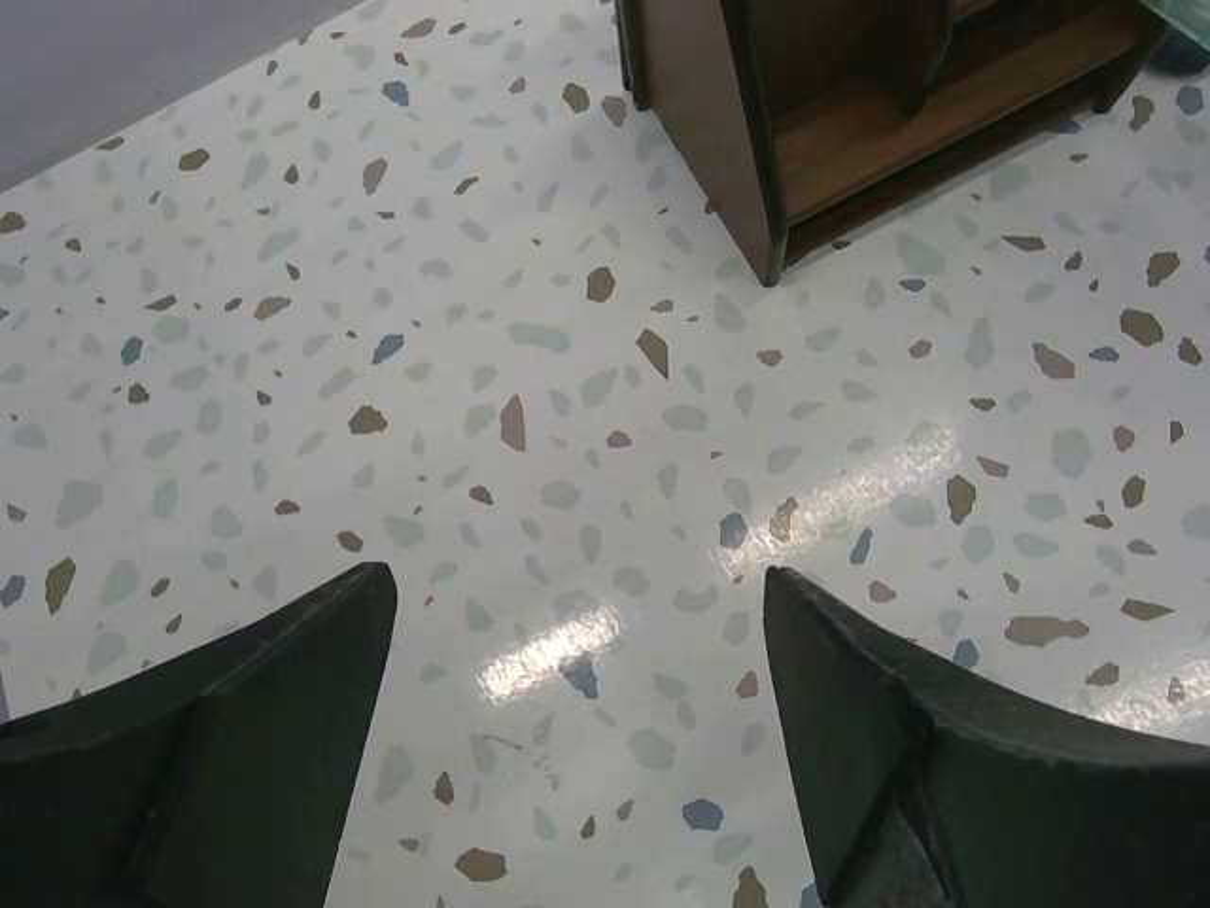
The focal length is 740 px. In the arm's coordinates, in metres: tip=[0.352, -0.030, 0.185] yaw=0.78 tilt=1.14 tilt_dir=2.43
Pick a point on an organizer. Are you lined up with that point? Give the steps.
Organizer: at (813, 114)
Going straight down, the gripper lands at: (664, 635)
Offset right in the picture ≈ 0.075 m
Offset up in the picture ≈ 0.213 m
Picture right, in the arm's axes = (cos(yaw), sin(yaw)) = (cos(0.78), sin(0.78)) = (0.711, 0.703)
Picture up, in the arm's axes = (-sin(yaw), cos(yaw)) = (-0.703, 0.711)
Move = offset right * picture right + offset up * picture up = 0.075 * (0.711, 0.703) + 0.213 * (-0.703, 0.711) = (-0.096, 0.204) m
New position = tip + move = (0.352, -0.030) + (-0.096, 0.204) = (0.256, 0.174) m
Length of the move = sqrt((-0.096)^2 + 0.204^2) = 0.225 m
Lined up (within 0.02 m)? 0.225 >= 0.02, so no
